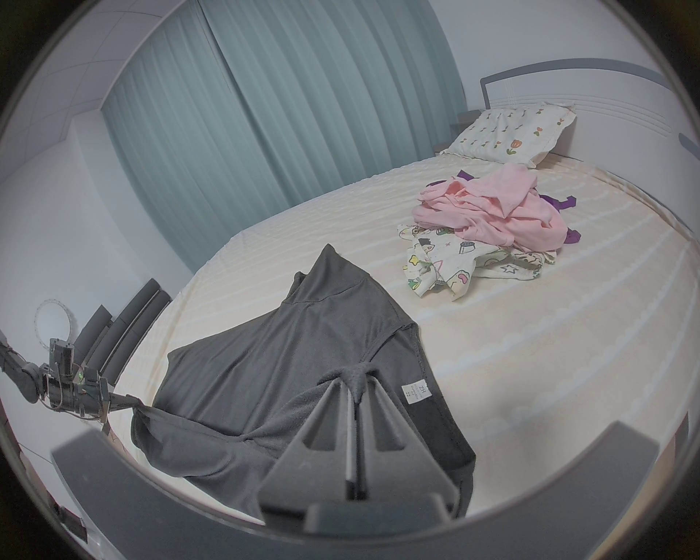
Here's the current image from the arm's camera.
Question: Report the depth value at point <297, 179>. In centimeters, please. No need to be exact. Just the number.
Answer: 140

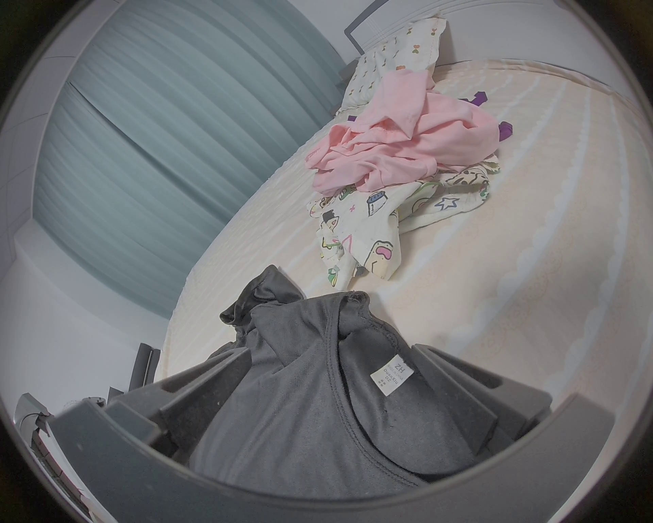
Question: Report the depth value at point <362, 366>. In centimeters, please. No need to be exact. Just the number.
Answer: 12

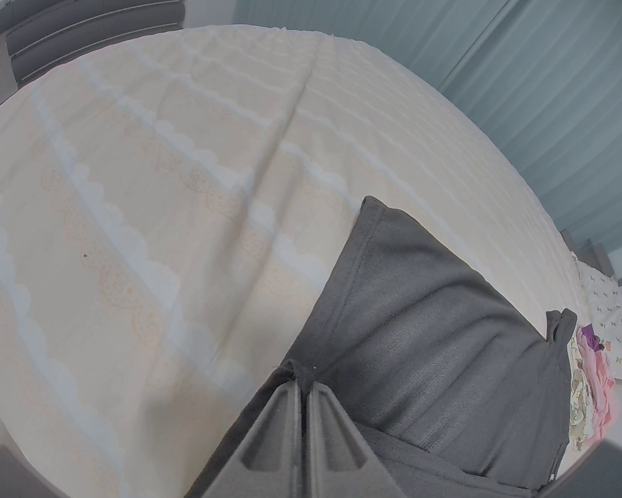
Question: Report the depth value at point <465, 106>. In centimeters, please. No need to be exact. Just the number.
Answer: 101

